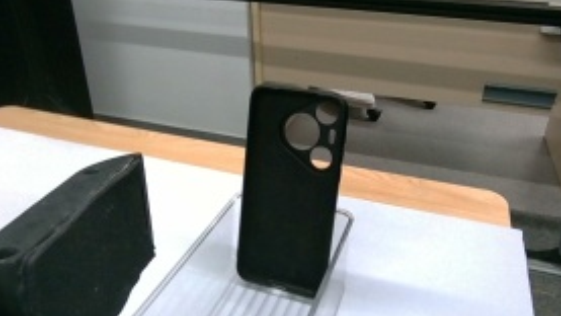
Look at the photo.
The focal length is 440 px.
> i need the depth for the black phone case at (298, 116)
It's about 34.4 centimetres away.
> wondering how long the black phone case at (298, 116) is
Estimated 16.5 centimetres.
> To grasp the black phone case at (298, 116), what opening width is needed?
7.6 centimetres, roughly.
